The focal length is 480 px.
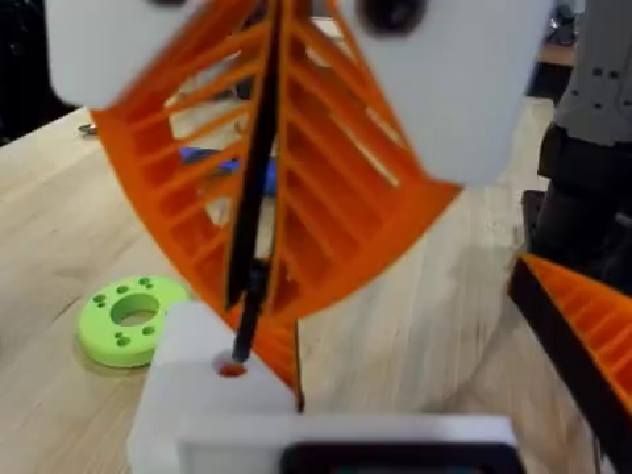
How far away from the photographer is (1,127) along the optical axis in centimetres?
256.6

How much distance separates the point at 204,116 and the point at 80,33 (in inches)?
27.80

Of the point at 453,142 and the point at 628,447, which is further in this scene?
the point at 628,447

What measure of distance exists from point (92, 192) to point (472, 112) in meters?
0.558

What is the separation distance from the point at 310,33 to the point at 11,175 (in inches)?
24.79

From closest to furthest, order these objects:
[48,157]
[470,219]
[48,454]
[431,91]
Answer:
[431,91], [48,454], [470,219], [48,157]

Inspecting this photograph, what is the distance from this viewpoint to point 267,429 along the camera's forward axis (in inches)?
3.97

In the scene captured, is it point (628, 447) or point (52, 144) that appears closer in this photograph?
point (628, 447)

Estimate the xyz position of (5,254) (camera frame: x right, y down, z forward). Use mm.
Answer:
(-308, 18, 460)

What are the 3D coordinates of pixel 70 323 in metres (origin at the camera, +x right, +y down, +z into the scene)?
(-0.204, 0.072, 0.387)

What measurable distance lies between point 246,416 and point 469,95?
3.18 inches

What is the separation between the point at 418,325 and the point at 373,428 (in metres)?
0.310

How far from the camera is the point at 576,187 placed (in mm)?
429

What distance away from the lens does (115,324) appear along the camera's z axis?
360 millimetres

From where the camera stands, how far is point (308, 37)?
0.102 metres

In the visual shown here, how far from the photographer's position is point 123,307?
38.6 cm

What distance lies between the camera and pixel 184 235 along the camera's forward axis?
130mm

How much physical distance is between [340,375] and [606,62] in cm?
31.0

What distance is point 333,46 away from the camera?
0.101 metres

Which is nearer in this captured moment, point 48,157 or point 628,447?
point 628,447

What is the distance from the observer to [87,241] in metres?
0.483

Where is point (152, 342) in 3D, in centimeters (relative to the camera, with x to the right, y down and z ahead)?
(-12.1, 7.8, 34.7)

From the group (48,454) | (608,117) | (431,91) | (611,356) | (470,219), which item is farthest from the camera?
(470,219)
